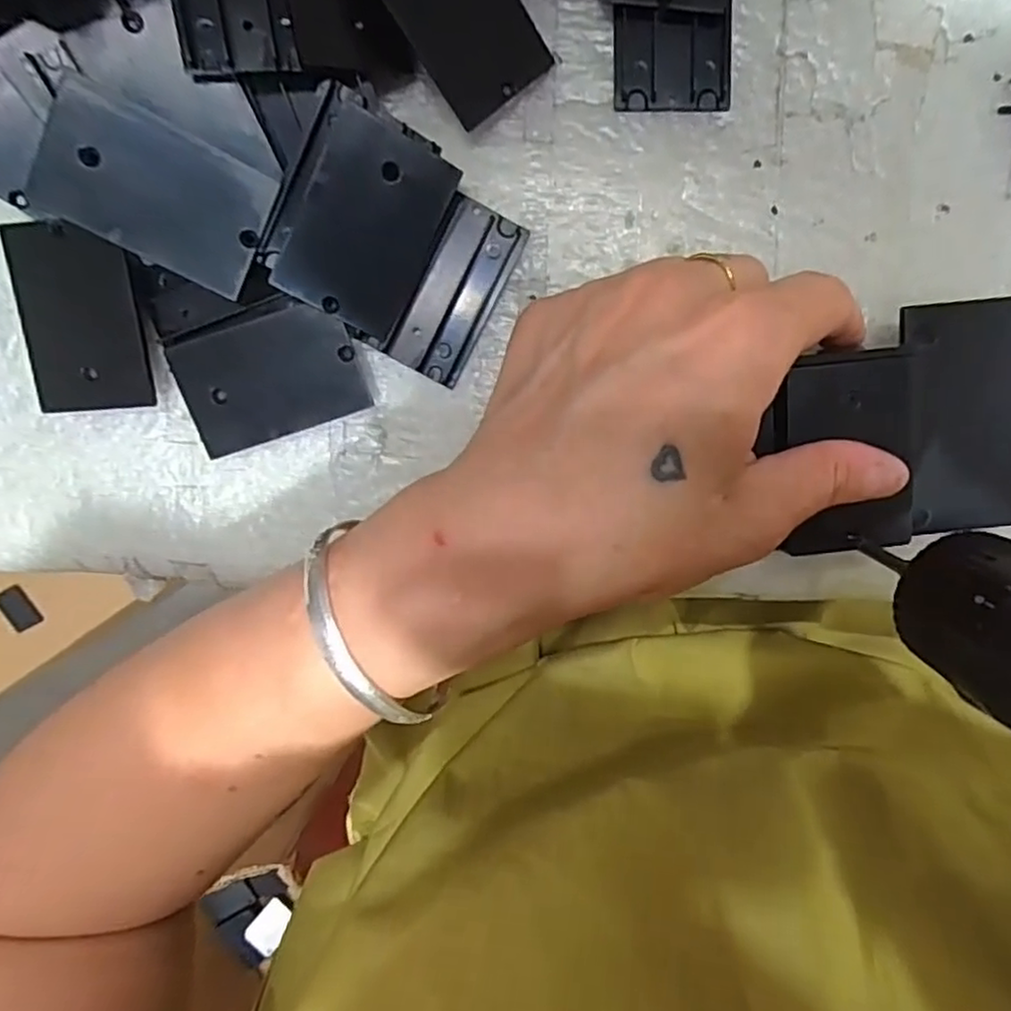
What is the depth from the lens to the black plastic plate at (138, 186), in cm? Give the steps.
Opposite edges: (41, 135), (260, 237)
True size parallel to the image plane ≈ 6.7 cm
Apparent size = √((260 - 41)² + (237 - 135)²) = 242 px
Focal length ≈ 670 px
Depth = focal length × true size / apparent size = 670 × 6.7 / 242 = 18.5 cm
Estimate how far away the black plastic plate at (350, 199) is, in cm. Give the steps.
Opposite edges: (401, 123), (315, 307)
True size parallel to the image plane ≈ 6.0 cm
Apparent size = √((401 - 315)² + (307 - 123)²) = 203 px
Depth = focal length × true size / apparent size = 670 × 6.0 / 203 = 19.8 cm
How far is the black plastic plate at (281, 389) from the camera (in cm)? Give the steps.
Opposite edges: (189, 414), (359, 348)
True size parallel to the image plane ≈ 5.7 cm
Apparent size = √((359 - 189)² + (414 - 348)²) = 182 px
Depth = focal length × true size / apparent size = 670 × 5.7 / 182 = 21.0 cm
